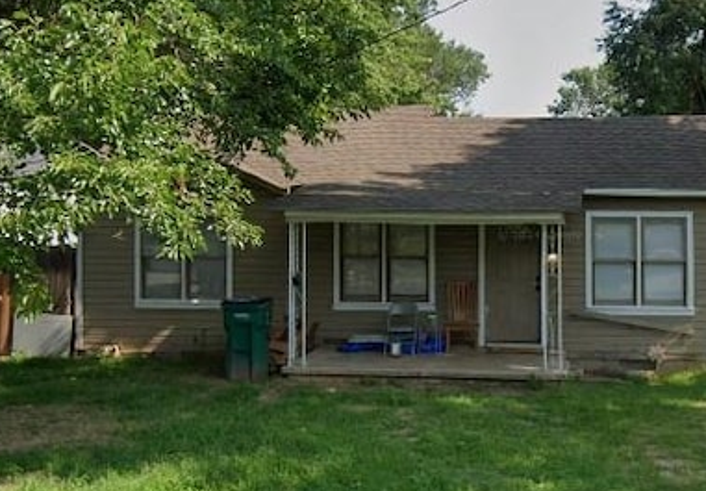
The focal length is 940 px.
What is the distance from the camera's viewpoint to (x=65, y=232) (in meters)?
6.69

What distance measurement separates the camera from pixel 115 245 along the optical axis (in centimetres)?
1472

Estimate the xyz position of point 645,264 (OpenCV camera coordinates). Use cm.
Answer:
(427, 27, 1343)

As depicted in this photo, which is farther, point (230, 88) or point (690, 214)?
point (690, 214)

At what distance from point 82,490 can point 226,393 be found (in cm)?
424

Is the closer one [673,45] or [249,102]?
[249,102]

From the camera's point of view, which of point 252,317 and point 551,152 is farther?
point 551,152

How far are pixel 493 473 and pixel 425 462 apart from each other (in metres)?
0.64

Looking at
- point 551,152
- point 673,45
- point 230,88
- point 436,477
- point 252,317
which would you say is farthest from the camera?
point 673,45

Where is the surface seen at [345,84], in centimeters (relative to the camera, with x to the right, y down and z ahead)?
(-8, -179, 1035)

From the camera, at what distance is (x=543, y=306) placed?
12.6 meters

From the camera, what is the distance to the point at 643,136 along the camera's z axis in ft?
49.7

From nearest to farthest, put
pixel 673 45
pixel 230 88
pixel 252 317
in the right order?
pixel 230 88 < pixel 252 317 < pixel 673 45

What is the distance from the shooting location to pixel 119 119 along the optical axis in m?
6.22

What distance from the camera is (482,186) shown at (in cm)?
1386

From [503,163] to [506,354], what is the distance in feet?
10.7

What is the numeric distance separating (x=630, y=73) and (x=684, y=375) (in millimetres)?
18710

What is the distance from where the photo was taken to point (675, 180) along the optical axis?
43.8 ft

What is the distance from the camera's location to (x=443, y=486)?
7309mm

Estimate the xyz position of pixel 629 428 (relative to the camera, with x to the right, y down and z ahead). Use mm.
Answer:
(2829, 1879, 9500)

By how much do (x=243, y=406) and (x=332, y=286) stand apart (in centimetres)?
390

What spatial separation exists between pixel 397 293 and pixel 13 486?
24.4 feet

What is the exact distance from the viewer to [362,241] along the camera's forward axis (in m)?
14.2
